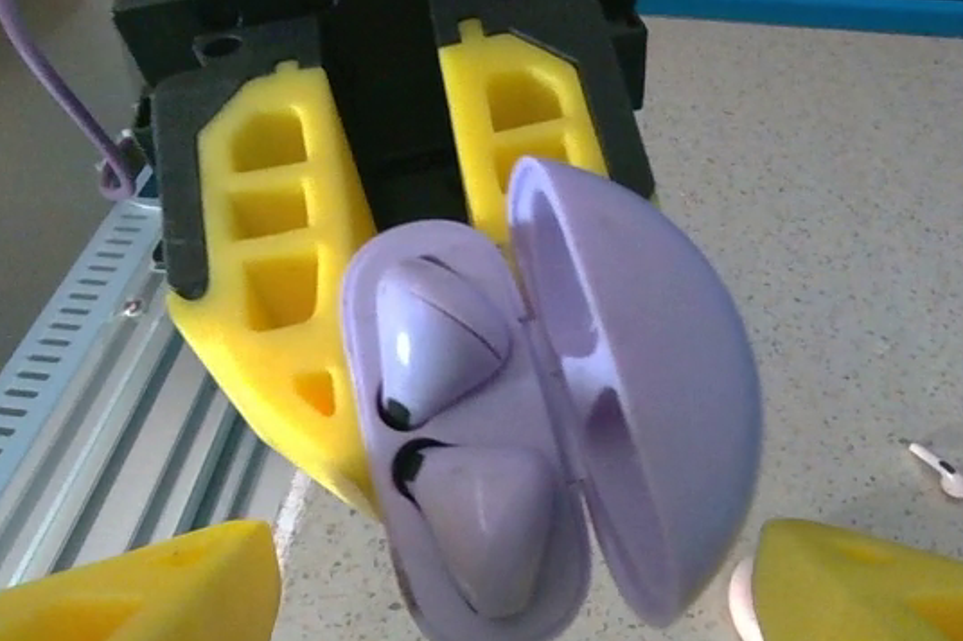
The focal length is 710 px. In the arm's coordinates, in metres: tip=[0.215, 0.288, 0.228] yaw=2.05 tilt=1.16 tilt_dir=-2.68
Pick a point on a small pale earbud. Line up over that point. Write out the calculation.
Small pale earbud: at (944, 473)
Spot straight below the gripper: (514, 555)
Offset right in the image ≈ 0.208 m
Offset up in the image ≈ 0.113 m
Image right, in the arm's axes = (cos(yaw), sin(yaw)) = (cos(2.05), sin(2.05)) = (-0.461, 0.887)
Image up, in the arm's axes = (-sin(yaw), cos(yaw)) = (-0.887, -0.461)
Move = offset right · image right + offset up · image up = 0.208 · (-0.461, 0.887) + 0.113 · (-0.887, -0.461) = (-0.196, 0.132) m
Goal = tip + move = (0.215, 0.288) + (-0.196, 0.132) = (0.019, 0.420) m
Length of the move = √((-0.196)² + 0.132²) = 0.236 m
Lined up already (within 0.02 m)? 0.236 ≥ 0.02, so no
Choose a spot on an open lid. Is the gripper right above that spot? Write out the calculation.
Open lid: at (653, 395)
Spot straight below the gripper: (514, 555)
Offset right in the image ≈ 0.011 m
Offset up in the image ≈ 0.000 m
Image right, in the arm's axes = (cos(yaw), sin(yaw)) = (cos(2.05), sin(2.05)) = (-0.461, 0.887)
Image up, in the arm's axes = (-sin(yaw), cos(yaw)) = (-0.887, -0.461)
Move = offset right · image right + offset up · image up = 0.011 · (-0.461, 0.887) + 0.000 · (-0.887, -0.461) = (-0.005, 0.010) m
Goal = tip + move = (0.215, 0.288) + (-0.005, 0.010) = (0.210, 0.298) m
Length of the move = √((-0.005)² + 0.010²) = 0.011 m
Lined up (within 0.02 m)? 0.011 < 0.02, so yes
